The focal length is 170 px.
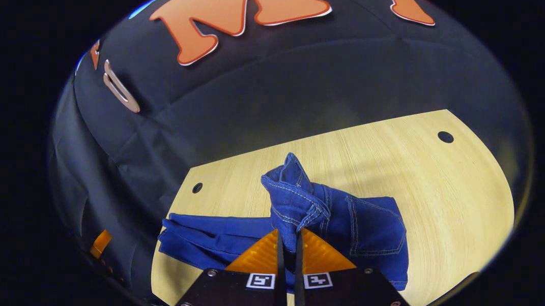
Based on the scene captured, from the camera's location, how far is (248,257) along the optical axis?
8.9 cm

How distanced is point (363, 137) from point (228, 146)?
425 mm

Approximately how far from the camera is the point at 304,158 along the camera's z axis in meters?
0.443

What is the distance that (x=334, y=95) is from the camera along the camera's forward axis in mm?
360

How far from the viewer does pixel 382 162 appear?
31.5 centimetres

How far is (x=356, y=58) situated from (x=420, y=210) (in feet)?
1.250

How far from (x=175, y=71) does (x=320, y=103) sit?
0.394 meters

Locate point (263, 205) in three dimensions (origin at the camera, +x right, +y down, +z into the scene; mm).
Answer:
(-23, 146, 384)

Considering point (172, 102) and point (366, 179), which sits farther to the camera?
point (172, 102)

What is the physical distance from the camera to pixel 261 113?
427mm

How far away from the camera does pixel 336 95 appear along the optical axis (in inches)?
14.18

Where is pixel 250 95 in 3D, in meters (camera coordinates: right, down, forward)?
(-0.056, -0.163, 0.381)

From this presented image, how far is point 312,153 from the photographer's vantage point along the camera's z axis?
44.4 cm

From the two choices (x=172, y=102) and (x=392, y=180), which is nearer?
(x=392, y=180)

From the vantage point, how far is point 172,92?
36.9cm

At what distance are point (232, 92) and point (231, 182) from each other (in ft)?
1.012

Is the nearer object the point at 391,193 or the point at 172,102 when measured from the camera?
the point at 391,193
